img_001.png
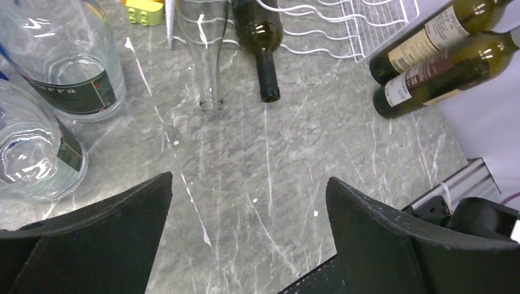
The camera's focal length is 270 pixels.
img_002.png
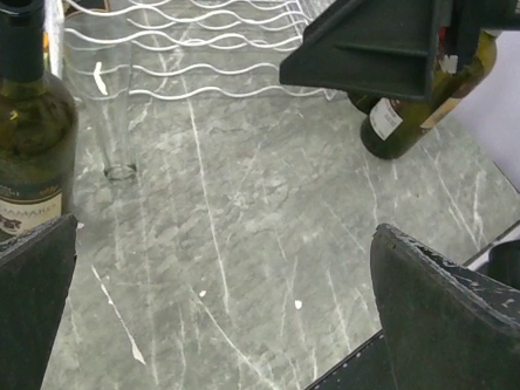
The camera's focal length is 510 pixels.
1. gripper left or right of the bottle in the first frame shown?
left
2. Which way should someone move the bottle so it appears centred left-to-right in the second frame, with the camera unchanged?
right
